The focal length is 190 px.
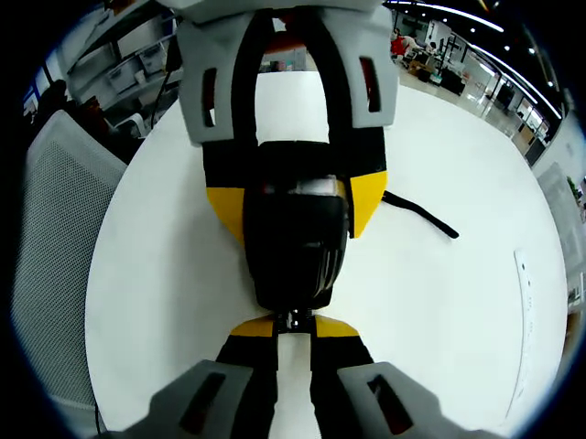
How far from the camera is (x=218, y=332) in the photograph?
118 millimetres

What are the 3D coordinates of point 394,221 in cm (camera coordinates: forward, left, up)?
(16.0, -8.9, 0.4)

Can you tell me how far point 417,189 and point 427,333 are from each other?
0.145 m

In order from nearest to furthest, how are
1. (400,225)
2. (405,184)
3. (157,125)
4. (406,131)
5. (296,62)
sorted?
(400,225)
(405,184)
(406,131)
(157,125)
(296,62)

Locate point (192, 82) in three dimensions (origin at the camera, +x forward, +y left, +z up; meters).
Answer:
(0.057, 0.044, 0.062)

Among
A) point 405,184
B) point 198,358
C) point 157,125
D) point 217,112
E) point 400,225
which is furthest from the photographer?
point 157,125

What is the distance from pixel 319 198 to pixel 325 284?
40mm

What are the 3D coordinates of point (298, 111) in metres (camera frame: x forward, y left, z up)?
(0.242, -0.003, 0.165)

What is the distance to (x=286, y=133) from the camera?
21.5 centimetres

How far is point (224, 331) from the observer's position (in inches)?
4.67

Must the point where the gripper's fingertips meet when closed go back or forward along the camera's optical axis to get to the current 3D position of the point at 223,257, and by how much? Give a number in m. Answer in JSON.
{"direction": "forward", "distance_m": 0.020}

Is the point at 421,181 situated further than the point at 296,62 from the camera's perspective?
No

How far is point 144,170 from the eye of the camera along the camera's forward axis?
197mm

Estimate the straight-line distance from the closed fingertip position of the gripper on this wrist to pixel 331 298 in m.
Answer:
0.024

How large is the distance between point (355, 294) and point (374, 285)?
0.017 metres

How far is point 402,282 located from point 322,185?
0.115 metres

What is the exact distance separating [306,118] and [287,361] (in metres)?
0.270

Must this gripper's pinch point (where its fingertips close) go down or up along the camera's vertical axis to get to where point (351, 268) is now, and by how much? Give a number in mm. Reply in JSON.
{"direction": "up", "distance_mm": 30}

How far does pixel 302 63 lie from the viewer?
2.045 feet

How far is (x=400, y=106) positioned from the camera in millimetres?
272

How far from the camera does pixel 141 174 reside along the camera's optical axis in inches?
7.64

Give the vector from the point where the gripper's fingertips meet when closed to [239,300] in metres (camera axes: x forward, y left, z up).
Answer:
(0.004, 0.045, 0.008)

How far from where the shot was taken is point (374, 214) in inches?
6.41

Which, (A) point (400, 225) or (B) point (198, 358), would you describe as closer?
(B) point (198, 358)

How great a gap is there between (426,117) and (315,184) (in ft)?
1.187

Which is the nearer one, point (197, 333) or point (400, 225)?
point (197, 333)

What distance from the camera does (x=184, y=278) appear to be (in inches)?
5.34
